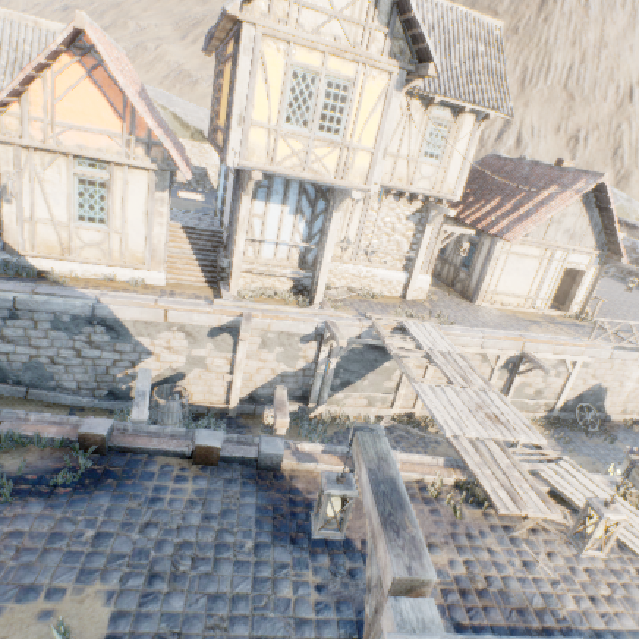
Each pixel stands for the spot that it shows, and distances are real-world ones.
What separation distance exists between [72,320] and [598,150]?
65.2 m

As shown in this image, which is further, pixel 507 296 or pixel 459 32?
pixel 507 296

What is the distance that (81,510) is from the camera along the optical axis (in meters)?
6.15

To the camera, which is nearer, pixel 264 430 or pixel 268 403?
pixel 264 430

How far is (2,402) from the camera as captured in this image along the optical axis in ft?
40.3

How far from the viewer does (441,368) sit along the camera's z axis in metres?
12.2

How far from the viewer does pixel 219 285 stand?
15024 millimetres

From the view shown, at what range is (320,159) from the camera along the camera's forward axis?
1235cm

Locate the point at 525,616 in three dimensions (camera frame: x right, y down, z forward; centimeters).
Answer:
(272, 392, 591)

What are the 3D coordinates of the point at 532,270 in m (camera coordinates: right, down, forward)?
(9.12, -2.04, 19.90)

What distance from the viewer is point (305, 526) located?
6.62m

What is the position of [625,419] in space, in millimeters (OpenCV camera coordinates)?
(13193, 4374, 19675)

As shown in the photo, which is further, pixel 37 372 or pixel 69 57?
pixel 37 372

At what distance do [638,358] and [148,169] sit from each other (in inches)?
751

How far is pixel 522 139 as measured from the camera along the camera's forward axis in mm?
58668

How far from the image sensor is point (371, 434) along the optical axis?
12.4ft

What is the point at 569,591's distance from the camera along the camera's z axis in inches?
253

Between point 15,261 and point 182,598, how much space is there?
11375 mm

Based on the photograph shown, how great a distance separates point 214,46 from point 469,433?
14074 millimetres

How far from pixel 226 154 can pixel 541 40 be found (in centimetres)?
7532

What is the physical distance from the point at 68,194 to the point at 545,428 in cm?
1800

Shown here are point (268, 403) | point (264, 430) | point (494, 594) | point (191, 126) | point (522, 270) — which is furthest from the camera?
point (191, 126)

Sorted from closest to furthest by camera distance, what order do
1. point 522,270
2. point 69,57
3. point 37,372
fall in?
point 69,57, point 37,372, point 522,270
